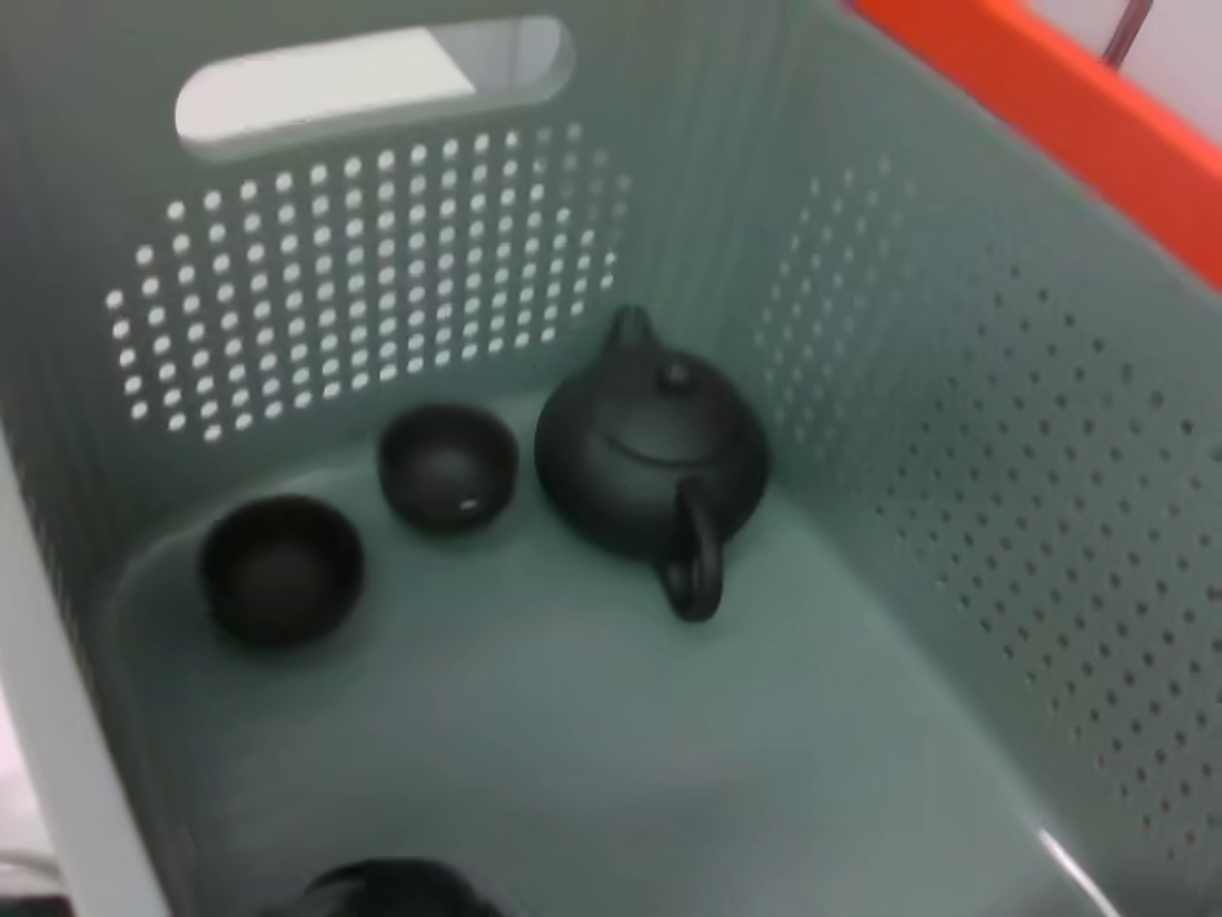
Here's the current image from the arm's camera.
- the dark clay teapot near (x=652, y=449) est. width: 80 millimeters
